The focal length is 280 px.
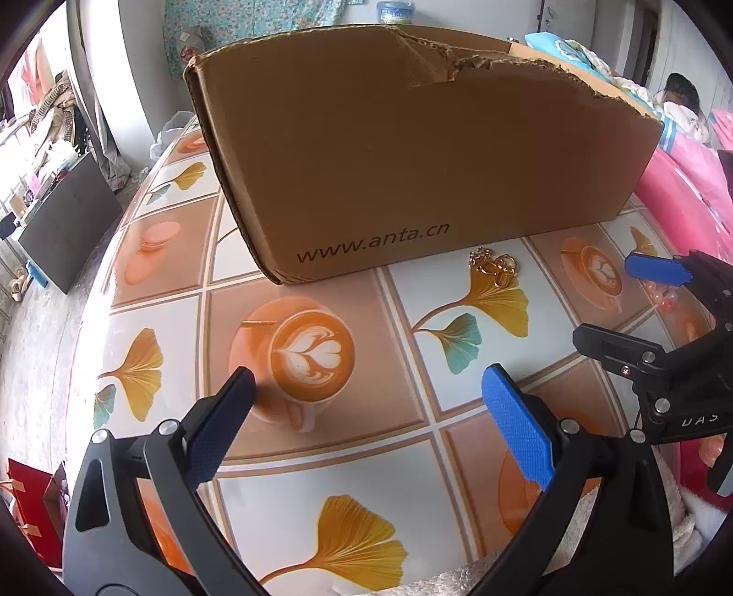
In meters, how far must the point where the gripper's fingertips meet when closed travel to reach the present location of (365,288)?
0.040

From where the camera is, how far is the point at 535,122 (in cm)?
9.0

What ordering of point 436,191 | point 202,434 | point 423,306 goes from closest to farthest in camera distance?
point 202,434
point 436,191
point 423,306

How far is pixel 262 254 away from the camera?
0.121 m

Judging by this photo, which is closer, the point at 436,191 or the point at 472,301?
the point at 436,191

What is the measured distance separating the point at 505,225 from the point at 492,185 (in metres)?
0.038

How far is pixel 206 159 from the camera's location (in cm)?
23.7

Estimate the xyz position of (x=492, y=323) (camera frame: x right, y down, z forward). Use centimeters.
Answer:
(6.3, 1.6, 13.2)

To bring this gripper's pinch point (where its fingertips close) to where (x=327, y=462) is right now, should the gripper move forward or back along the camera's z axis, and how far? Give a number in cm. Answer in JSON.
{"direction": "back", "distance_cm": 3.3}

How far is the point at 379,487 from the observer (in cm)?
9.2

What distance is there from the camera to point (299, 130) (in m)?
0.077

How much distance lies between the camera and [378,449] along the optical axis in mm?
101

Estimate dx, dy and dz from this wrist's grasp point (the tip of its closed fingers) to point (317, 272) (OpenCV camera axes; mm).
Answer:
(-25, -45, 10)

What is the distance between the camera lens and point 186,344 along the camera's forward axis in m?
0.125

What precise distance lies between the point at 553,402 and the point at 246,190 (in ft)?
0.527

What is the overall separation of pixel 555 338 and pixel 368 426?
106 millimetres

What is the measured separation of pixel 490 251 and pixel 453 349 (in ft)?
0.230

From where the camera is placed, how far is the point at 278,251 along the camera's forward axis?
12.0 centimetres

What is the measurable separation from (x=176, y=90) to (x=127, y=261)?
2.008 m

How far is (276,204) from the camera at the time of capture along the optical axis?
0.100 metres

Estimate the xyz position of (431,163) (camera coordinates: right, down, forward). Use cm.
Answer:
(2.5, -5.1, 10.1)

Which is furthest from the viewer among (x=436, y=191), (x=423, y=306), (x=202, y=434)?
(x=423, y=306)

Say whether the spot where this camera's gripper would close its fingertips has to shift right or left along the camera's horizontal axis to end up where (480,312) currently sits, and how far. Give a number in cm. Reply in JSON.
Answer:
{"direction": "right", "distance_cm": 5.7}

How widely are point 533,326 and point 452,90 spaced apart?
11.8 centimetres

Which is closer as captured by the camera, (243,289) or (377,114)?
(377,114)

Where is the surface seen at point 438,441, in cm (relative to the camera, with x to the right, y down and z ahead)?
(2.9, 6.1, 10.2)

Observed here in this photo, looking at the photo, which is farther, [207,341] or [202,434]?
[207,341]
